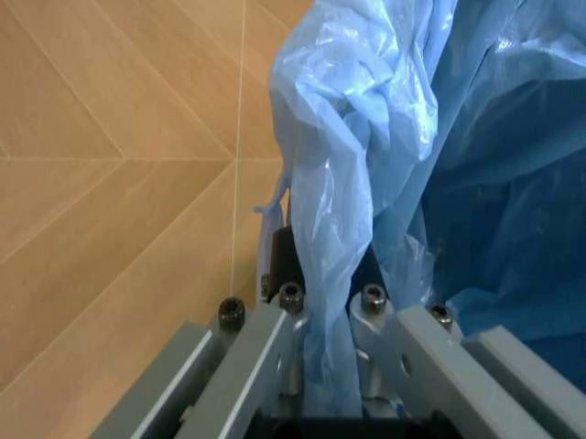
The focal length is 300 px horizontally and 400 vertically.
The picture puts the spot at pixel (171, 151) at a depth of 557 millimetres.
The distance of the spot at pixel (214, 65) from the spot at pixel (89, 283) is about 406 millimetres.
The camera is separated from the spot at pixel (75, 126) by 563 millimetres.
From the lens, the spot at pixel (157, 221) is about 502 millimetres away.
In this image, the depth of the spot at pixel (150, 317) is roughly 444 millimetres.
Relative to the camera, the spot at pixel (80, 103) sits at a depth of 584 millimetres.
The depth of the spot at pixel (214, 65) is 646 millimetres.
